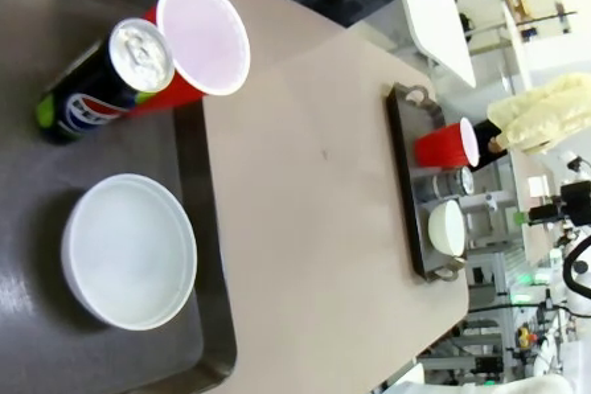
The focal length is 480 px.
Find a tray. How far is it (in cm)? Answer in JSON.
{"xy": [13, 358], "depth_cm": 29.2}
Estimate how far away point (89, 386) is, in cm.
34.7
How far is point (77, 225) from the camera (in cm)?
32.6
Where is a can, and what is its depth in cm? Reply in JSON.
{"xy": [128, 65], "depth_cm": 26.8}
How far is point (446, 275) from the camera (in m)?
1.026
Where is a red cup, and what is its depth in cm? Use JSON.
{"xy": [448, 147], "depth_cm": 94.6}
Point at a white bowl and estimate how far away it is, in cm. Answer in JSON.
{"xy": [128, 239], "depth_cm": 37.3}
